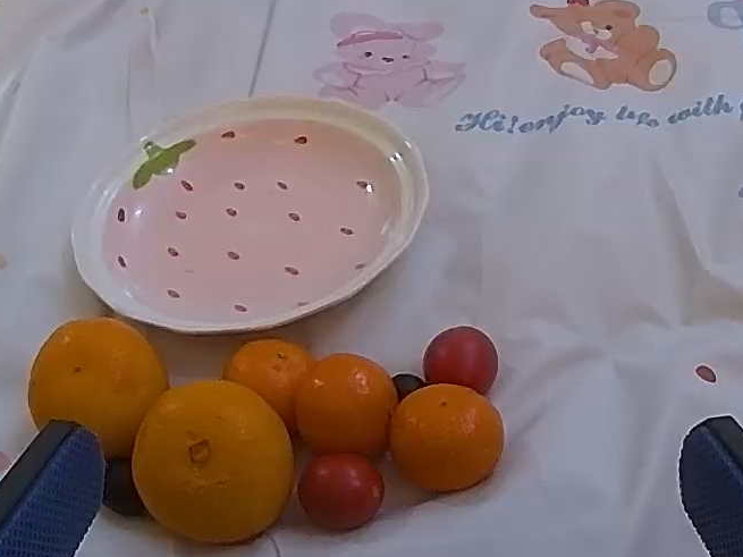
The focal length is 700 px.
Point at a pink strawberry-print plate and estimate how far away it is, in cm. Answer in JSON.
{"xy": [309, 119], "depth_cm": 43.9}
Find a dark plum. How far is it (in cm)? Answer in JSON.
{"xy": [124, 488], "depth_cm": 24.7}
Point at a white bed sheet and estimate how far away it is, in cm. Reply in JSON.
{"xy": [649, 267], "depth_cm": 33.4}
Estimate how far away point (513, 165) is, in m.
0.40
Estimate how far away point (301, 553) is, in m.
0.23
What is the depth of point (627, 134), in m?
0.41
